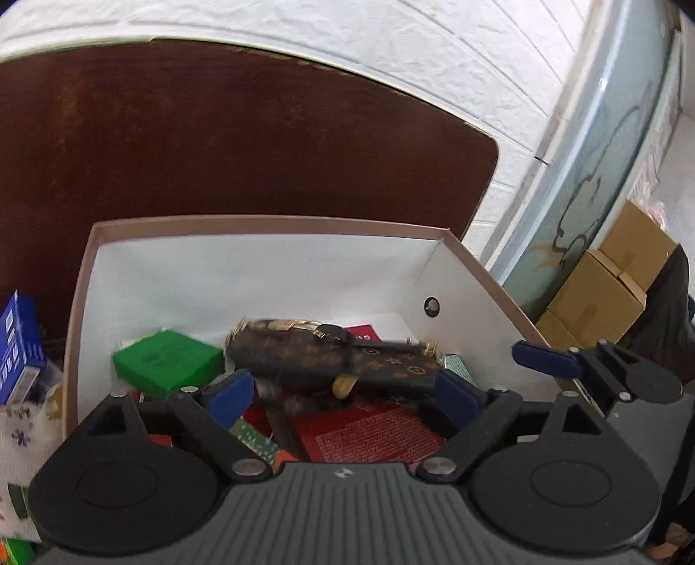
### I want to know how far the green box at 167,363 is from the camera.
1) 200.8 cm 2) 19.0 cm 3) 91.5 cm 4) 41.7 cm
2

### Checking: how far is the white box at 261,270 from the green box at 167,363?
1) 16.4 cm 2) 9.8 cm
2

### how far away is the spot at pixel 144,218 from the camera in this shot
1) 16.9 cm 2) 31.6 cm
1

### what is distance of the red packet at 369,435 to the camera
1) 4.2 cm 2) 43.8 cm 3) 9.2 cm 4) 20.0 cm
4

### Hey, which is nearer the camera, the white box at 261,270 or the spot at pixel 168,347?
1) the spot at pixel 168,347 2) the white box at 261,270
1

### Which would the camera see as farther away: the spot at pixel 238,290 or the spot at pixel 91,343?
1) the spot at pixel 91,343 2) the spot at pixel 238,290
2

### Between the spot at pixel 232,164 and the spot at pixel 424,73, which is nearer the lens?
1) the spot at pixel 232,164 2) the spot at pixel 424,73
1

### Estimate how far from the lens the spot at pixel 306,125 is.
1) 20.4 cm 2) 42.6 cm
1

